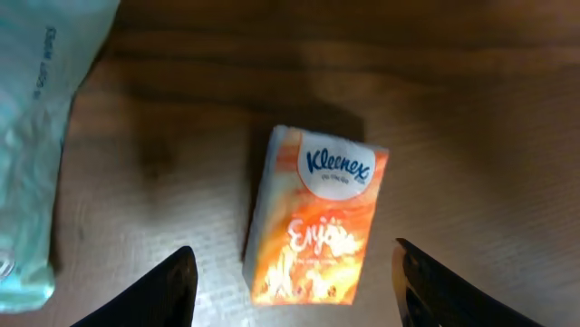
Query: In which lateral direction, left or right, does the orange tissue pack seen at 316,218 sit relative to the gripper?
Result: For the orange tissue pack seen at 316,218, it's right.
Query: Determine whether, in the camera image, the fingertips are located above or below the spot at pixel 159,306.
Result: The fingertips appear above the spot at pixel 159,306 in the camera image.
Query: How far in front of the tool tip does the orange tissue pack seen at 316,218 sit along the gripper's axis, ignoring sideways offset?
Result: Looks like 24 millimeters.
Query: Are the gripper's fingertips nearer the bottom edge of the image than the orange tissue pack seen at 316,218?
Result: Yes.
